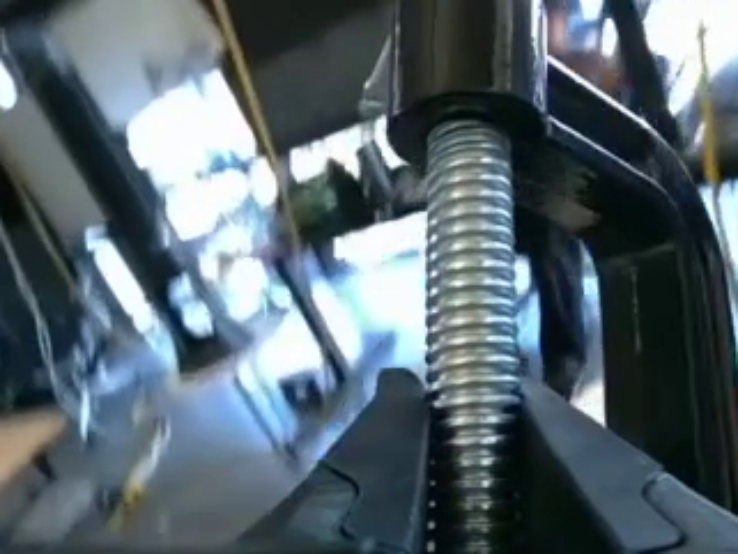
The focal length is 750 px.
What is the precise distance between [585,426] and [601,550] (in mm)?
23

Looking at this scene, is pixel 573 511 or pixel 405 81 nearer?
pixel 573 511

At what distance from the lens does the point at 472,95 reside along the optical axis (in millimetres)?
101

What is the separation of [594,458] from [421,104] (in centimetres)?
5.2

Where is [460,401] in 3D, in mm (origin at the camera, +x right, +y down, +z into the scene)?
(11, 15, 91)

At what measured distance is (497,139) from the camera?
0.341 ft

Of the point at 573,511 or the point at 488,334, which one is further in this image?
the point at 488,334

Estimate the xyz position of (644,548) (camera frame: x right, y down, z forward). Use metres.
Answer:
(0.023, 0.023, 0.061)

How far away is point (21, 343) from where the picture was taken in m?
3.13

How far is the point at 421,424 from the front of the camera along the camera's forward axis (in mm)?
90

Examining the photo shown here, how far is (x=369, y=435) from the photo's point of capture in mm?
86

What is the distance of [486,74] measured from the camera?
0.331ft

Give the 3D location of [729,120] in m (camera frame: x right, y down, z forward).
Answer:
(0.464, -0.201, 0.946)

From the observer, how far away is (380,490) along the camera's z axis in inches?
2.81

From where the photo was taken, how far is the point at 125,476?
3.09 m

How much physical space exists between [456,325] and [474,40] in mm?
39

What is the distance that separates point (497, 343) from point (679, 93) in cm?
104.5

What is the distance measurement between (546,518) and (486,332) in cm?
2.4

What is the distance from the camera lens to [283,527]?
0.07 metres

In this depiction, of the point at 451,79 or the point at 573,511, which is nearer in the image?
the point at 573,511
